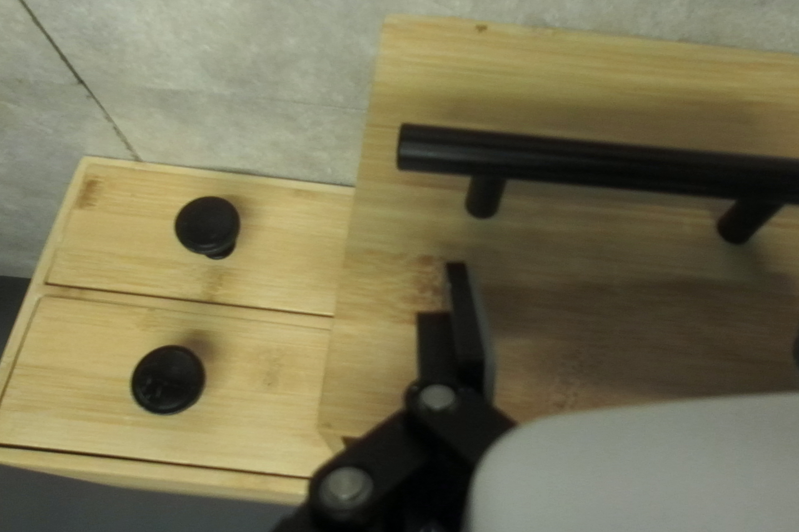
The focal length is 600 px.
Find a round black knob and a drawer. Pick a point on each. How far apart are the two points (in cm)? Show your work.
Round black knob: at (207, 220), depth ≈ 29.0 cm
Drawer: at (122, 253), depth ≈ 30.5 cm
Offset across the image ≈ 5.1 cm
Depth offset = 30.5 - 29.0 = 1.5 cm
Straight-line distance = √(offset across the image² + depth offset²) = √(5.1² + 1.5²) = 5.3 cm
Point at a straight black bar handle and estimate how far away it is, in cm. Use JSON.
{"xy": [770, 182], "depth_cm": 15.5}
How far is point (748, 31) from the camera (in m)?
0.207
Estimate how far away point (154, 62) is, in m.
0.250
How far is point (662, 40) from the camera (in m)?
0.214
